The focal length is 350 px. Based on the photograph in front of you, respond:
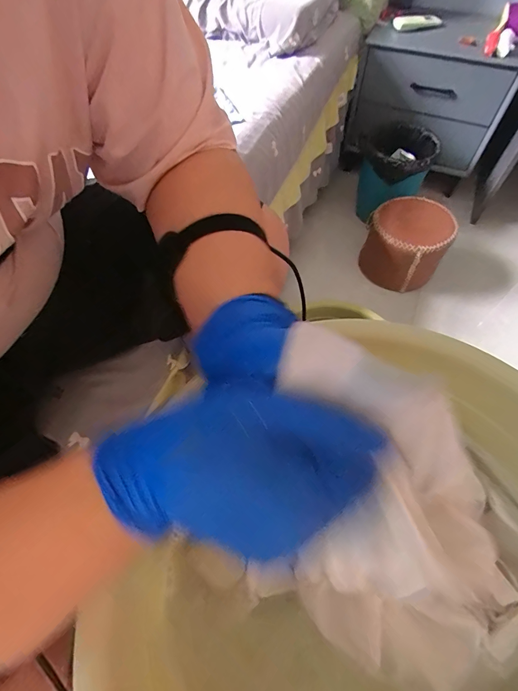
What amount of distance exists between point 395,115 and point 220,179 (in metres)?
1.011

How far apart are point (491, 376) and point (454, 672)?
0.249 metres

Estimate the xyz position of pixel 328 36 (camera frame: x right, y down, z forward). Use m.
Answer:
(0.193, -0.851, 0.954)

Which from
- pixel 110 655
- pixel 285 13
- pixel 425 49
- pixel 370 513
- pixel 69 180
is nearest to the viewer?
pixel 370 513

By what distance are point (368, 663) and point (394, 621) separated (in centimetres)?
3.7

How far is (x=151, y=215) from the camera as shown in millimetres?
339

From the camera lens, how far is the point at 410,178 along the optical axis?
1.085 metres

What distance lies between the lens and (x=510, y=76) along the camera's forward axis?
86.7 cm

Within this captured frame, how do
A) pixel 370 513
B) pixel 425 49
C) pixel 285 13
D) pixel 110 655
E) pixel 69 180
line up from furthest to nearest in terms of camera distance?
pixel 425 49
pixel 285 13
pixel 69 180
pixel 110 655
pixel 370 513

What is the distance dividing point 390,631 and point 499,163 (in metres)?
1.284

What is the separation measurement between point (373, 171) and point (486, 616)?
107.4 centimetres

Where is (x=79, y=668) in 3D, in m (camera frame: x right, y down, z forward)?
(-0.109, 0.196, 0.211)

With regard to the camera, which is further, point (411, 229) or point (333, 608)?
point (411, 229)

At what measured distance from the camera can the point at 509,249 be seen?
3.723 ft

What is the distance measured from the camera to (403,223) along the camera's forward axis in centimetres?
94.9

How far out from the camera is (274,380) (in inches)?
7.31

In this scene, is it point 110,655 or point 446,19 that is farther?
point 446,19

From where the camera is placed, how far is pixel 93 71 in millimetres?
232

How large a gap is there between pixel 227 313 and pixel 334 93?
1.061 metres

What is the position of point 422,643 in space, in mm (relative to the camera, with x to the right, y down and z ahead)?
(134, 245, 284)

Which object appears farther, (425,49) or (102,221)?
(425,49)

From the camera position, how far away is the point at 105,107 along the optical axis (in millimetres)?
251

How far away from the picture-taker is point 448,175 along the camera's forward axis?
1126mm
